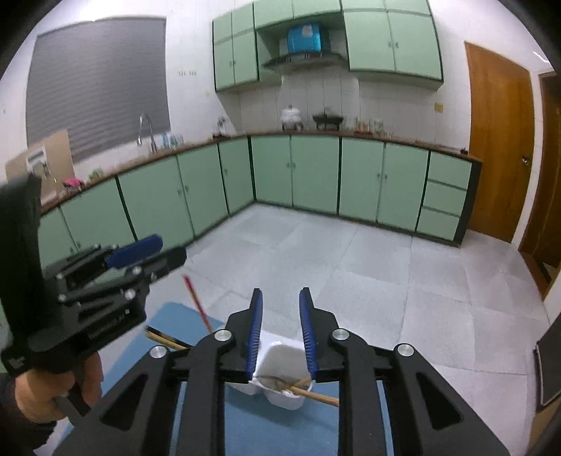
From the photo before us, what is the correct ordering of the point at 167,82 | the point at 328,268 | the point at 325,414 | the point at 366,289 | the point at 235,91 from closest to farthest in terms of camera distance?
the point at 325,414 < the point at 366,289 < the point at 328,268 < the point at 167,82 < the point at 235,91

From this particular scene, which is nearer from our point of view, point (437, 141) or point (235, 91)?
point (437, 141)

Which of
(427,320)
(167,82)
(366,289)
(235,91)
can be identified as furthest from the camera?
(235,91)

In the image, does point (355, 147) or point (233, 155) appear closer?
point (355, 147)

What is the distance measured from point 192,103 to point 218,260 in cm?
173.3

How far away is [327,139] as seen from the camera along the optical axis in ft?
5.373

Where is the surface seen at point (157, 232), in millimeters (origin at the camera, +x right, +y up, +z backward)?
(-909, 51, -1415)

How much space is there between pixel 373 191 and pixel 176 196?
5.175 feet

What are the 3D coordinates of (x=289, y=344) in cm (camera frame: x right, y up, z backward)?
(1.2, -14.4, -27.1)

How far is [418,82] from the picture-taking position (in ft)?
3.931

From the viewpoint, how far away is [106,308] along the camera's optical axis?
0.082 metres

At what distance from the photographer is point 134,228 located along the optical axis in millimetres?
1239

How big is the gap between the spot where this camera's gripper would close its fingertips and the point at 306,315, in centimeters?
3.4

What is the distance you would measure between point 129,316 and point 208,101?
8.614ft

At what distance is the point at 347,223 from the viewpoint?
188.2cm

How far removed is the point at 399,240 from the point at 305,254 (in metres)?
0.816

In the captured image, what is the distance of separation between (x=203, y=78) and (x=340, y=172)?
187.6 cm

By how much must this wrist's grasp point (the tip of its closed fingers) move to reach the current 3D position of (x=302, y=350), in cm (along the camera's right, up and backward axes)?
(2.9, -11.3, -13.4)

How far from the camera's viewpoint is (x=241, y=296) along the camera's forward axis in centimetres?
119.9

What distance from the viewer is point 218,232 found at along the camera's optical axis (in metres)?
1.890

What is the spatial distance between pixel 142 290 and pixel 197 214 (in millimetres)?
1726

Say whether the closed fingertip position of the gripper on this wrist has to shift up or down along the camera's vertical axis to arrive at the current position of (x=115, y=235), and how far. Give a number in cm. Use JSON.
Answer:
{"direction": "up", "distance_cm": 6.1}

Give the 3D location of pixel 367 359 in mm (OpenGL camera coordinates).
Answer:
(31, -42, -63)

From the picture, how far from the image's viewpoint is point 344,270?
4.413 ft

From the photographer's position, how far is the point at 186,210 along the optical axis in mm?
1599

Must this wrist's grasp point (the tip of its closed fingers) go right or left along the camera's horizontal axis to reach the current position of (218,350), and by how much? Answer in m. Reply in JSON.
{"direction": "left", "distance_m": 0.024}
